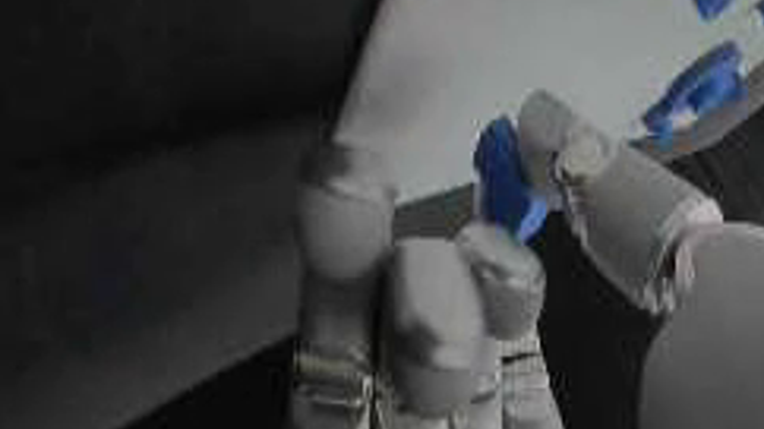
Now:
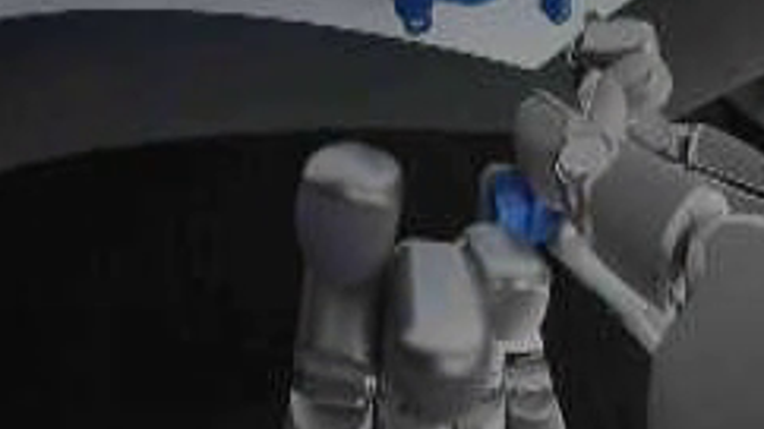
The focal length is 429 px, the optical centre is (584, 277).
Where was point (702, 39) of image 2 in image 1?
out of view
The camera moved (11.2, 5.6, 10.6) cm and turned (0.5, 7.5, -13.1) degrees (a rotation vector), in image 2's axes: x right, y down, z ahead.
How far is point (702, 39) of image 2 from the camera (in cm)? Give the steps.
In image 1: out of view, so can't triangulate
Depth ≈ 45.3 cm
